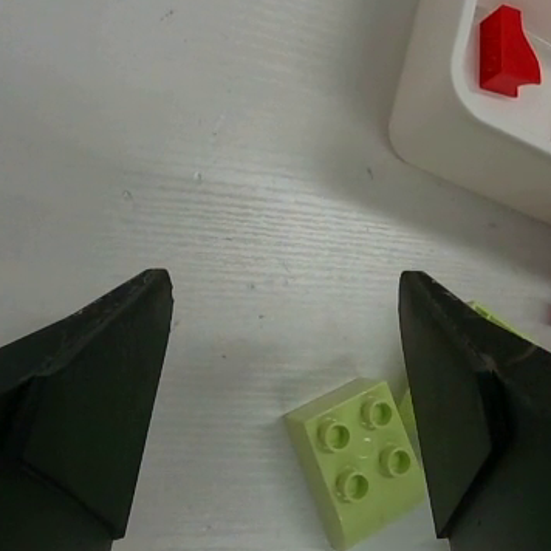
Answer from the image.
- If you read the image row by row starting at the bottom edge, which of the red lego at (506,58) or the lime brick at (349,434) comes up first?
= the lime brick
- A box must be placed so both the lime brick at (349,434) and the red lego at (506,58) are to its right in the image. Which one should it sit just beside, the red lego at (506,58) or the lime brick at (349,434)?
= the lime brick
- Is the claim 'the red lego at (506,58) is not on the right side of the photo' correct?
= no
